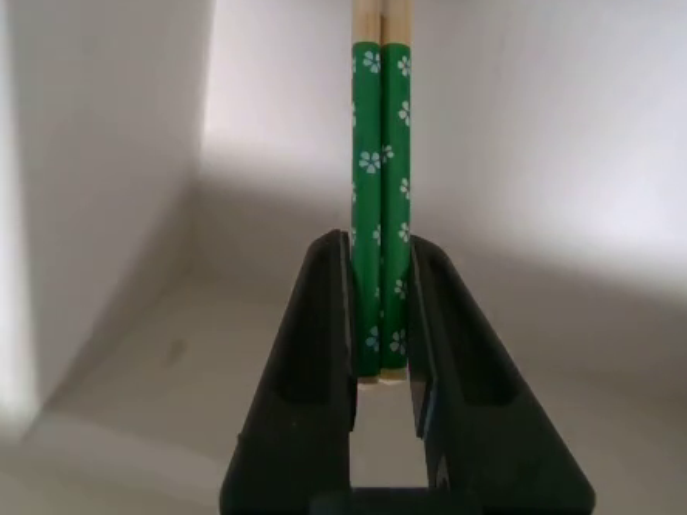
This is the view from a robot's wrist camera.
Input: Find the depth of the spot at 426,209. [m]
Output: about 0.248 metres
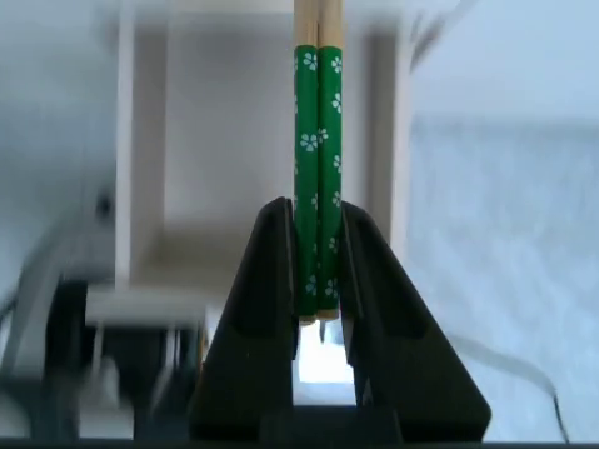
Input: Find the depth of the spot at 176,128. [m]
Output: about 0.595 metres
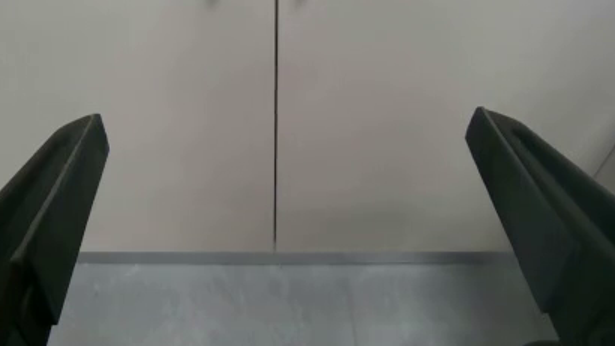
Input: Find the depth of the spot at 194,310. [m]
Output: about 0.729 metres
